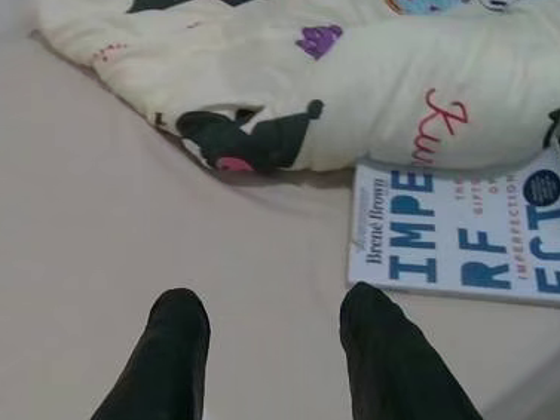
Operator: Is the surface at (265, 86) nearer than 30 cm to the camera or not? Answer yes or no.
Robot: no
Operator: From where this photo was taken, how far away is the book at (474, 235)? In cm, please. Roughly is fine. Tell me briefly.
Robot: Approximately 56 cm.
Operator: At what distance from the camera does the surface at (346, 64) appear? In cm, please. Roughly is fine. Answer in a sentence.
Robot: I'd estimate 59 cm.
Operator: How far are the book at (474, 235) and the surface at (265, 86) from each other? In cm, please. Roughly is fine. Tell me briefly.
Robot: Close to 27 cm.
